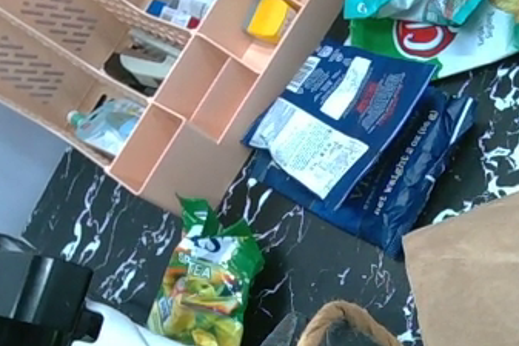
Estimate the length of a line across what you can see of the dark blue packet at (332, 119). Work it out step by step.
Physical size ≈ 13.1 cm
Opposite edges: (289, 173), (385, 57)
Apparent size = √((385 − 289)² + (173 − 57)²) = 151 px
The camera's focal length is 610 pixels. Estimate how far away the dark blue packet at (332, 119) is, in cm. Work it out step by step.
Distance from the camera = focal length × physical size / apparent size = 610 × 13.1 / 151 = 52.9 cm
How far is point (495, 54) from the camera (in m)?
0.501
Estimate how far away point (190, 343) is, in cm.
54.1
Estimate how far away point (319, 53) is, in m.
0.580
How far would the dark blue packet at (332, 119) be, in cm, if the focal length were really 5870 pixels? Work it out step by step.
Distance from the camera = focal length × physical size / apparent size = 5870 × 13.1 / 151 = 509.3 cm
